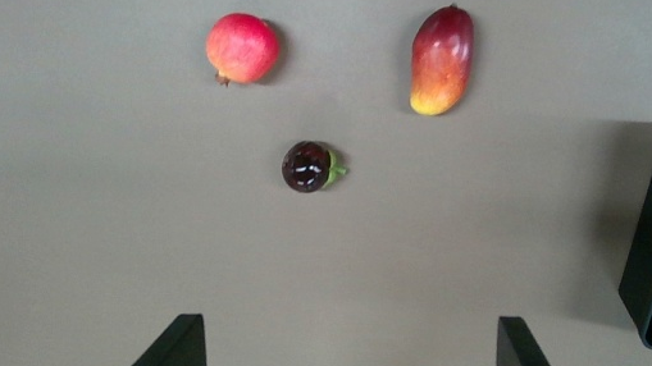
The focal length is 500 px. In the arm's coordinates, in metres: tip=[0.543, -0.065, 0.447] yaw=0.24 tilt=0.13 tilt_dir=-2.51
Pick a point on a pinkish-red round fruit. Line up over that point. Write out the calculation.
Pinkish-red round fruit: at (242, 46)
Going straight down, the gripper lands at: (417, 155)
Offset right in the picture ~ -0.188 m
Offset up in the picture ~ 0.131 m
Picture right, in the arm's axes = (cos(yaw), sin(yaw)) = (cos(0.24), sin(0.24)) = (0.971, 0.238)
Picture up, in the arm's axes = (-sin(yaw), cos(yaw)) = (-0.238, 0.971)
Move = offset right * picture right + offset up * picture up = -0.188 * (0.971, 0.238) + 0.131 * (-0.238, 0.971) = (-0.214, 0.082) m
Goal = tip + move = (0.543, -0.065) + (-0.214, 0.082) = (0.329, 0.017) m
Length of the move = sqrt((-0.214)**2 + 0.082**2) = 0.229 m
Lined up before moving (within 0.02 m)? 0.229 >= 0.02, so no
